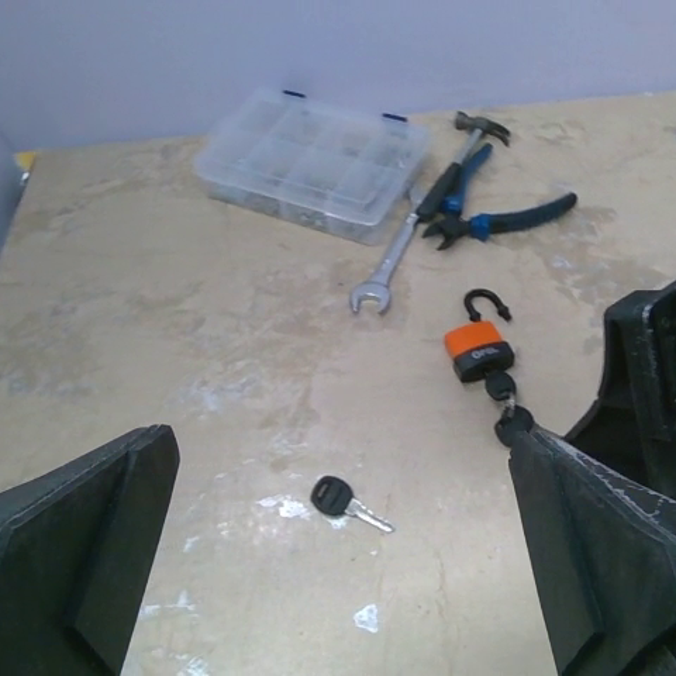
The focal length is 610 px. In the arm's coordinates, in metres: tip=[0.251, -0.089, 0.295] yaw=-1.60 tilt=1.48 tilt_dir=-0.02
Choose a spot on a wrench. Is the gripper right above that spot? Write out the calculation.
Wrench: at (386, 265)
Going straight down, the gripper lands at: (388, 650)
Error right in the picture ≈ 0.003 m
Error up in the picture ≈ 0.312 m
Picture right, in the arm's axes = (cos(yaw), sin(yaw)) = (cos(-1.60), sin(-1.60)) = (-0.029, -1.000)
Picture up, in the arm's axes = (-sin(yaw), cos(yaw)) = (1.000, -0.029)
Move = error right × picture right + error up × picture up = 0.003 × (-0.029, -1.000) + 0.312 × (1.000, -0.029) = (0.312, -0.012) m
New position = tip + move = (0.251, -0.089) + (0.312, -0.012) = (0.563, -0.101) m
Length of the move = √(0.312² + (-0.012)²) = 0.312 m
Lined up (within 0.02 m)? 0.312 ≥ 0.02, so no
